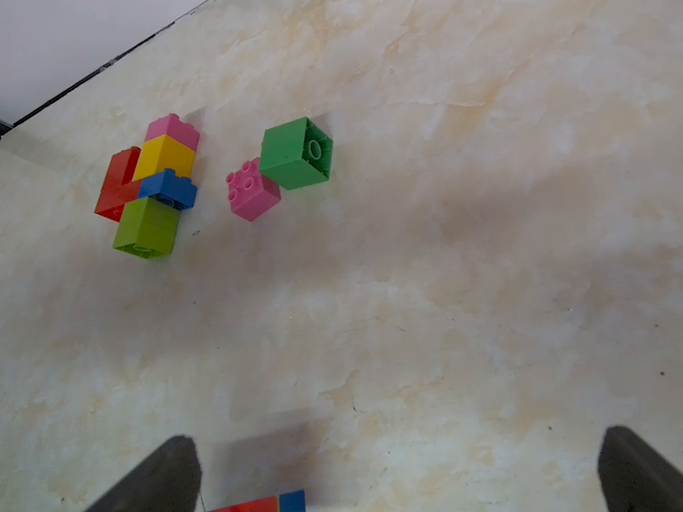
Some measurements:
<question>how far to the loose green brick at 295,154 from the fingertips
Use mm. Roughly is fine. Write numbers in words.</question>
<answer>two hundred eighteen millimetres</answer>
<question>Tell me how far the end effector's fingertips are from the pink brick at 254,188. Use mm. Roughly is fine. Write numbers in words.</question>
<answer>two hundred forty-four millimetres</answer>
